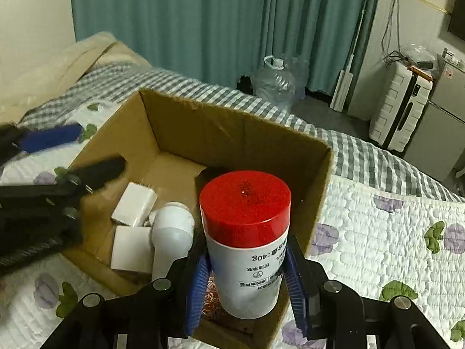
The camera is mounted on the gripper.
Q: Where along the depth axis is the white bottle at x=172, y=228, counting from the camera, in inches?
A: About 8.9in
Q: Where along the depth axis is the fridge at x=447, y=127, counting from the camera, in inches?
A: About 44.4in
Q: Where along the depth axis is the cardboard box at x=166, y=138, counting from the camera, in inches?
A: About 11.6in
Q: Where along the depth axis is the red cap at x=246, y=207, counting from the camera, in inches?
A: About 3.5in
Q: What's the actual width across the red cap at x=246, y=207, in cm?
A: About 3.3cm
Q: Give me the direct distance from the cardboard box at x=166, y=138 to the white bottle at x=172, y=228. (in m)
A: About 0.125m
